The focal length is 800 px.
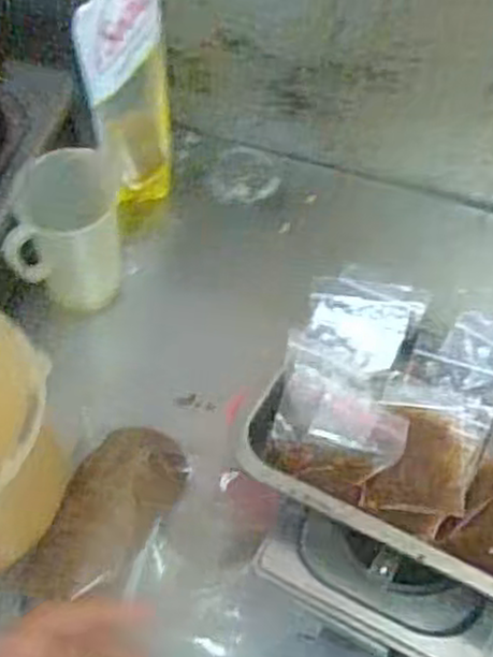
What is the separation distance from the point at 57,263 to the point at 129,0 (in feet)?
0.78

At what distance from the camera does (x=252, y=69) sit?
841mm

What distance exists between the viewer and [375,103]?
83.7cm

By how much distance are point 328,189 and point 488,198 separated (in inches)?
6.45

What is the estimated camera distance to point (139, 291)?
92.9 cm

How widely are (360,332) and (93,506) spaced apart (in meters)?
0.25

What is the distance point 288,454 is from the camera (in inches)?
23.00

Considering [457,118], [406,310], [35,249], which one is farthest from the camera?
[457,118]

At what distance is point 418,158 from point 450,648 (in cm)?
50.3

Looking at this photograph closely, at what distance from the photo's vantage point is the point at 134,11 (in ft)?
2.36

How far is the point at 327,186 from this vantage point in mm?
911

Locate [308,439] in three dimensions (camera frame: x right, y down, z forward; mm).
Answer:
(43, 82, 585)

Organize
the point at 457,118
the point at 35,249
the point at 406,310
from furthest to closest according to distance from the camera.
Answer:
the point at 457,118 > the point at 35,249 > the point at 406,310

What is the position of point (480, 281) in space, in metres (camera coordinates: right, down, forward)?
(0.249, -0.047, 0.913)

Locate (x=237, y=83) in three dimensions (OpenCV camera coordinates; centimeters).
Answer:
(-1.3, -24.8, 85.1)

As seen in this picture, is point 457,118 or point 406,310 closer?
point 406,310

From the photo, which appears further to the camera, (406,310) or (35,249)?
(35,249)

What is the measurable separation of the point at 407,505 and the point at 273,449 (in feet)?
0.33

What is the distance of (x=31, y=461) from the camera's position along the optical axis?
0.59 metres

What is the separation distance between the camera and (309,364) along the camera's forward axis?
1.997 ft

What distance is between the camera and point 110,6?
681 mm

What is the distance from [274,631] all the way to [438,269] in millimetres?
459
